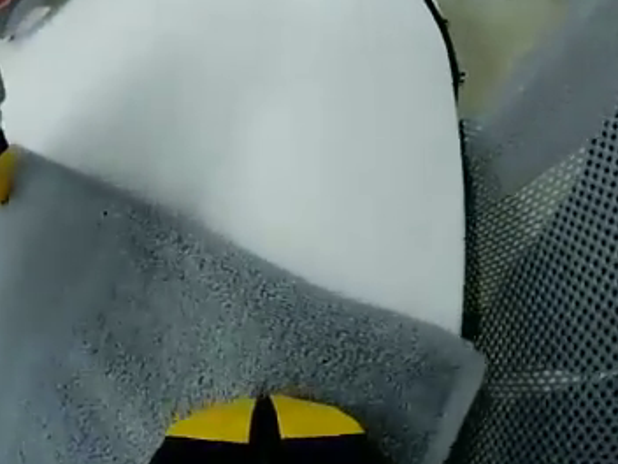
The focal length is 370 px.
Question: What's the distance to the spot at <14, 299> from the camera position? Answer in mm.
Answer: Approximately 137 mm.

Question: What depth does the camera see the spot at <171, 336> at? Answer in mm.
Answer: Approximately 127 mm.

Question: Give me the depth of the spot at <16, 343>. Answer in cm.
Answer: Approximately 12.7 cm.

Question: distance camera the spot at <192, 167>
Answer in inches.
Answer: Approximately 6.8 in.

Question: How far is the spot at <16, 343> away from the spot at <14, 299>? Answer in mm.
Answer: Approximately 23 mm.

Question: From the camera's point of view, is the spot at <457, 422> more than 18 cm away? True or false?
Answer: False.

